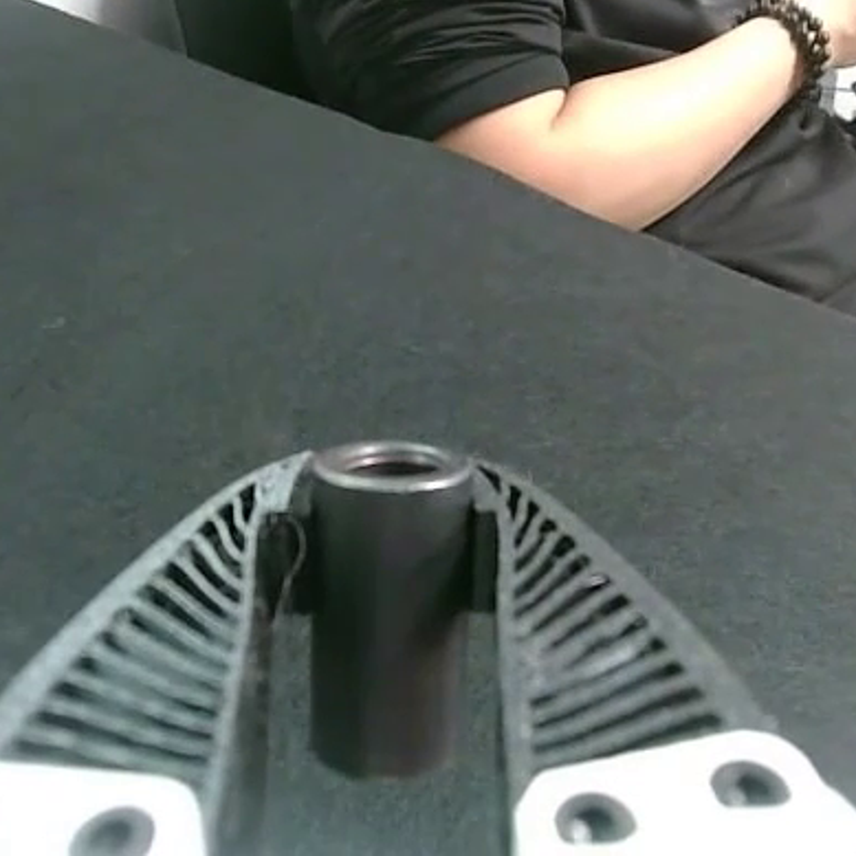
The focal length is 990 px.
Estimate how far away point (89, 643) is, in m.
0.09
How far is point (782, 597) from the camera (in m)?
0.28
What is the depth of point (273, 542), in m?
0.12
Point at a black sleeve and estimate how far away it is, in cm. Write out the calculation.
Pixel: (386, 590)
Opposite edges: (305, 607), (468, 612)
Size in pixels = √((468 − 305)² + (612 − 607)²) = 163 px
True size ≈ 2.0 cm
Distance = focal length × true size ÷ size in pixels = 990 × 2.0 ÷ 163 = 12.1 cm
